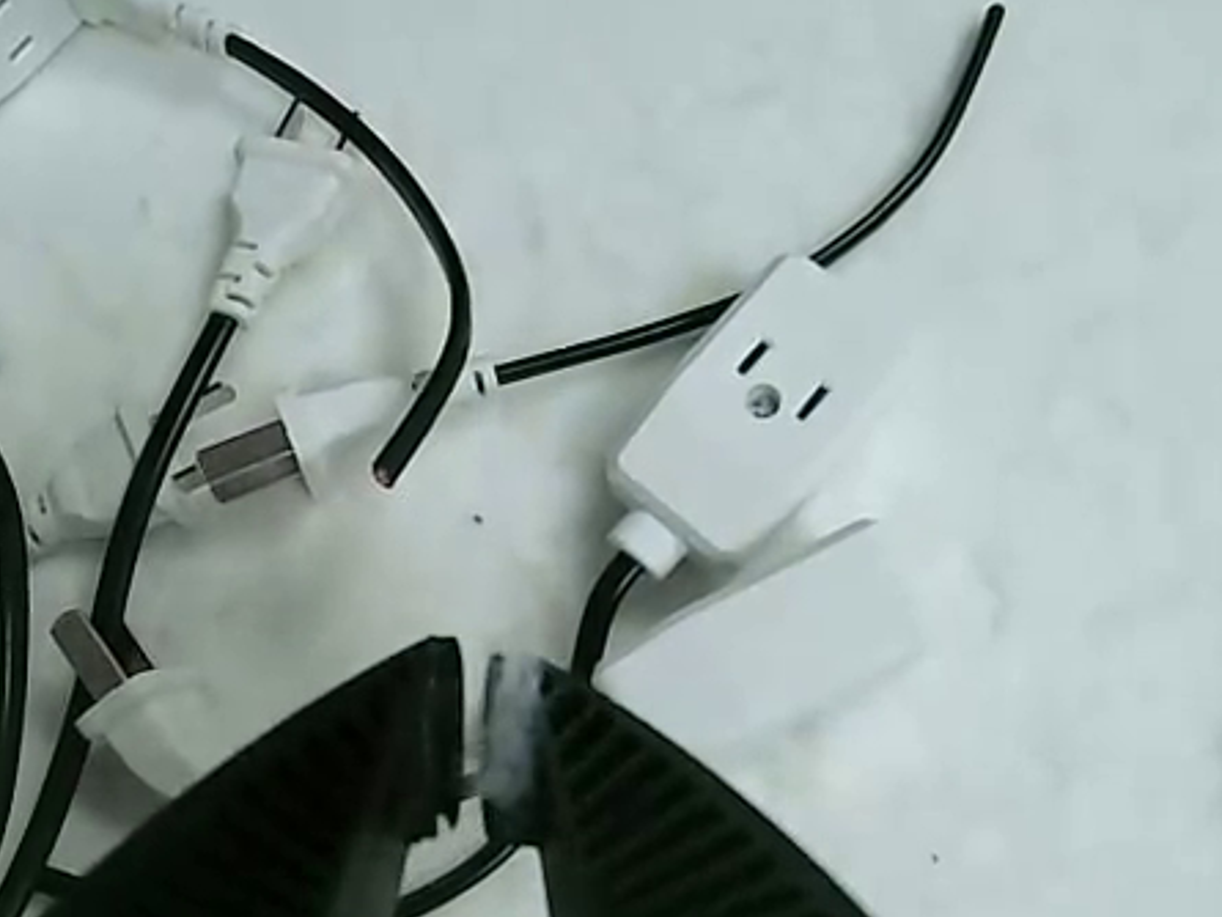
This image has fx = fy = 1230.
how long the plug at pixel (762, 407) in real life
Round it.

I'd put the plug at pixel (762, 407) at 2 in.

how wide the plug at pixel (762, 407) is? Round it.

Roughly 1 in.

